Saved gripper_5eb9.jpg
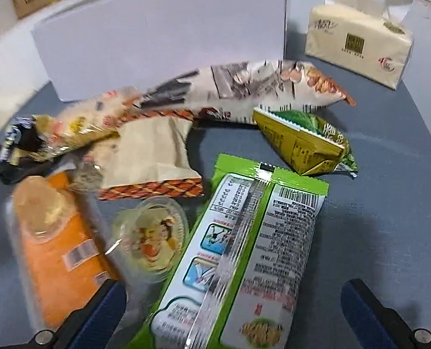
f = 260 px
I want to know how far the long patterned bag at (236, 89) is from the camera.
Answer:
18.3 cm
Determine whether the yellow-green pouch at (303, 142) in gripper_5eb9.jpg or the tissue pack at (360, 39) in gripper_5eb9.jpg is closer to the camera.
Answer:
the yellow-green pouch
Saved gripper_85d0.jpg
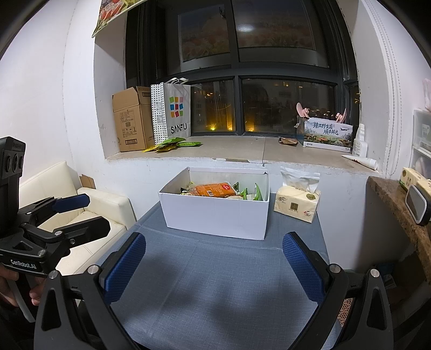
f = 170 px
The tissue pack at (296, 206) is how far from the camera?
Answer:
44.1 cm
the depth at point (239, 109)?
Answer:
101.2 cm
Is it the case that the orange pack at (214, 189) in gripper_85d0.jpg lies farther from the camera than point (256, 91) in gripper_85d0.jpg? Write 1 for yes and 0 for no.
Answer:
0
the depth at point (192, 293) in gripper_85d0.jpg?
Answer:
27.8 cm
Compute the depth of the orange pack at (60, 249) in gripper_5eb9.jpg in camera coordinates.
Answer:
14.1 cm
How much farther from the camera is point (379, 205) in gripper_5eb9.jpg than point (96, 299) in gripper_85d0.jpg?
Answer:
11.1 cm
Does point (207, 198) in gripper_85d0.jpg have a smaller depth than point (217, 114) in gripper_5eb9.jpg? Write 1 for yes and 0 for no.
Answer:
0
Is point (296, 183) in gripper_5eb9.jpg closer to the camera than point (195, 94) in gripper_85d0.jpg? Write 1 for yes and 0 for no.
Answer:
1
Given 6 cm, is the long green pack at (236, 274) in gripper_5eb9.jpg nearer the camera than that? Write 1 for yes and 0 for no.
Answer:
0
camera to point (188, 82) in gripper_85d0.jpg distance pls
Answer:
102.6 cm
